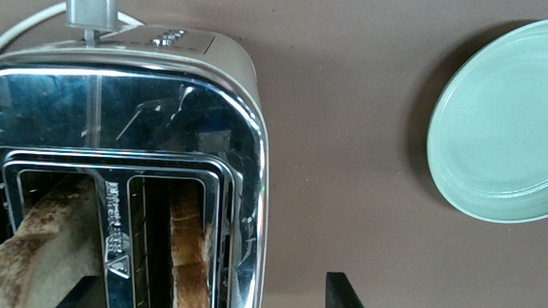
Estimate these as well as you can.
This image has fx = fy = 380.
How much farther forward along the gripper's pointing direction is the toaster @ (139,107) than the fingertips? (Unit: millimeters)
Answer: 7 mm
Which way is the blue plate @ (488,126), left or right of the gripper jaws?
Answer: right
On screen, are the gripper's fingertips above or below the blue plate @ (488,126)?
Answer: below
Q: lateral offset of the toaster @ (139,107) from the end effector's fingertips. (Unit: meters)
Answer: left by 0.034 m
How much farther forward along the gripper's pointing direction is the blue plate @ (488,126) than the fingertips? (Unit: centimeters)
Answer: 20.0 cm
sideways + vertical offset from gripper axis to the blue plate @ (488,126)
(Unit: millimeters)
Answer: right by 248 mm, then up by 59 mm
